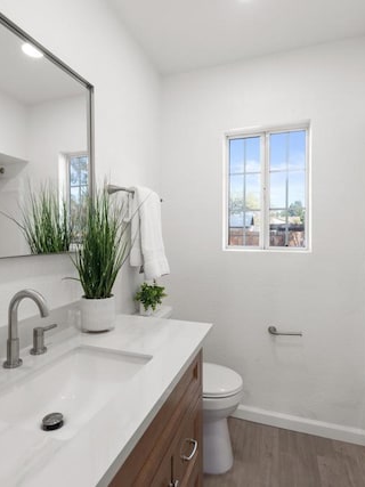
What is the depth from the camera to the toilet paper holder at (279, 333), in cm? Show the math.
Edge pixels: (267, 328), (302, 336)
True size across the line of sight ≈ 24.6 cm
Apparent size = √((302 − 267)² + (336 − 328)²) = 36 px
Focal length ≈ 300 px
Depth = focal length × true size ÷ apparent size = 300 × 24.6 ÷ 36 = 205.0 cm
